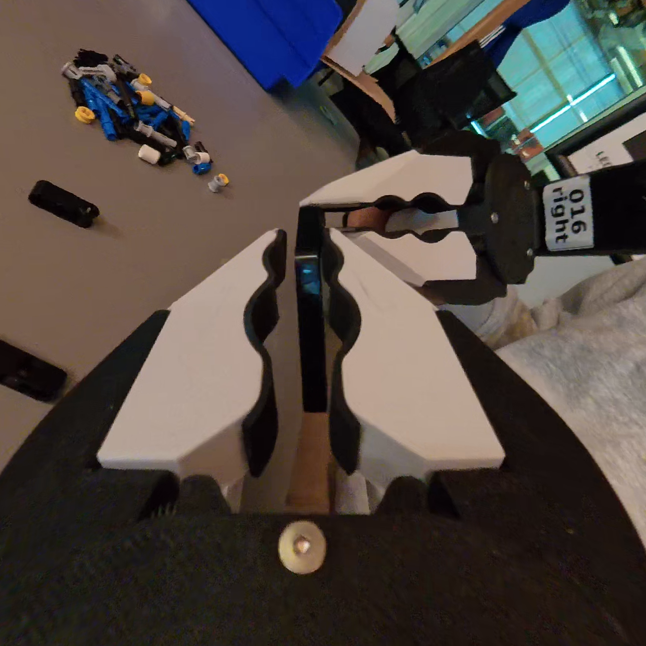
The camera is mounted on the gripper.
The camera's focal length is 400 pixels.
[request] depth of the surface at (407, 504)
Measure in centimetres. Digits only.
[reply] 6
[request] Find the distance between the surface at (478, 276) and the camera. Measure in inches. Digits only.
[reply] 8
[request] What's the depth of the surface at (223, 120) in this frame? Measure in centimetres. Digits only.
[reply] 29
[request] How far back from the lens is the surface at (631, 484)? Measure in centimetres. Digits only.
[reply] 21
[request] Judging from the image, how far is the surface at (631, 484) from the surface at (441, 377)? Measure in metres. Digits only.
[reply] 0.19
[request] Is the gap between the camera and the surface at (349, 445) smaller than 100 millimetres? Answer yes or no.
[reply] Yes.
